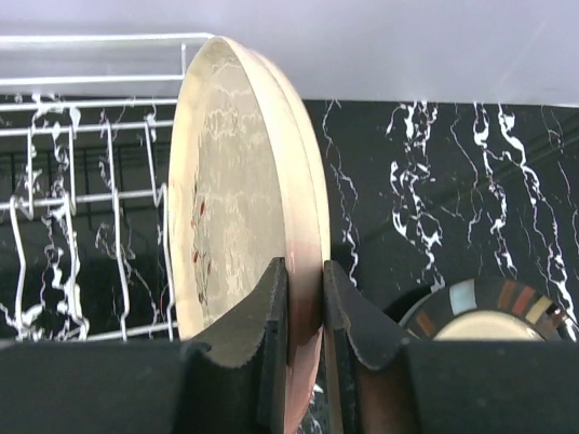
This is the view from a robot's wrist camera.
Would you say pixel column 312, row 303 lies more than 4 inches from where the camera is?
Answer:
Yes.
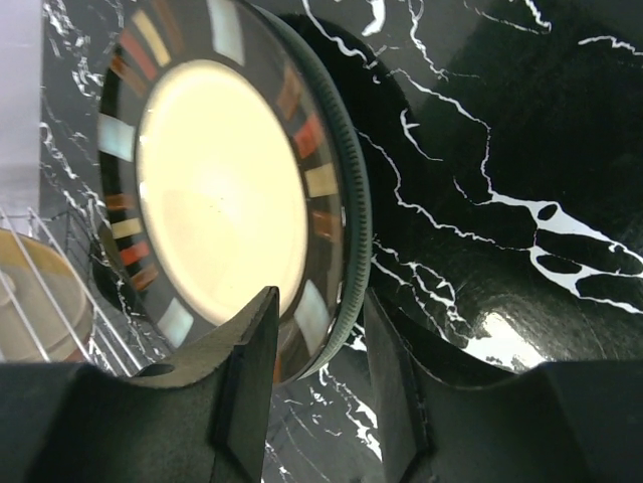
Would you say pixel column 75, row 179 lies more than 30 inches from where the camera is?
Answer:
No.
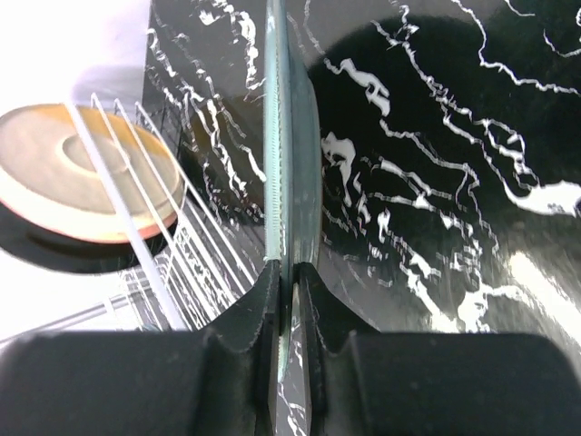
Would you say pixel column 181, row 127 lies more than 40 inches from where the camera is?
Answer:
No.
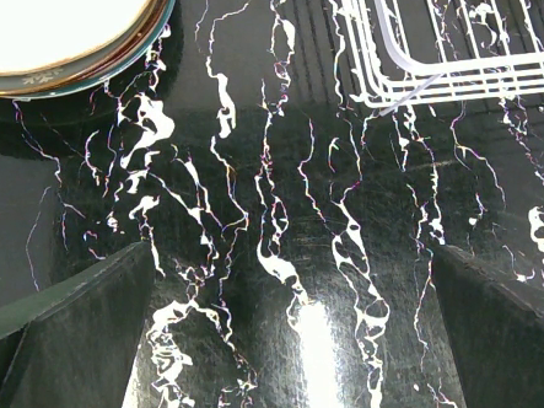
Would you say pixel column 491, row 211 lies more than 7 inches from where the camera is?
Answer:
Yes.
